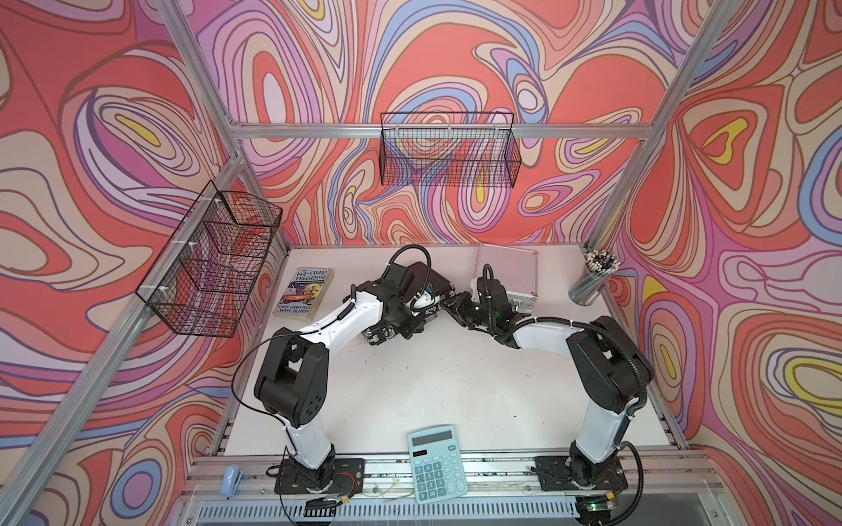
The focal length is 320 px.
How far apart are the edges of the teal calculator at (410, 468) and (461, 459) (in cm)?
12.1
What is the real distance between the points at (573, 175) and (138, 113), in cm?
112.3
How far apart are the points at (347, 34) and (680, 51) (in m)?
0.808
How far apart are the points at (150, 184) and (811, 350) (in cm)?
126.5
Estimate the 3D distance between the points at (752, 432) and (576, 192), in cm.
76.6
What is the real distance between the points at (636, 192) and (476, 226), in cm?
51.4
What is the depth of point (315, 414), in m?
0.506
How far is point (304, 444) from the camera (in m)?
0.563
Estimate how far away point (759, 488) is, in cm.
65.2
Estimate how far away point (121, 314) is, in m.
0.593
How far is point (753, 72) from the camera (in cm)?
65.3
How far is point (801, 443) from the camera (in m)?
0.569
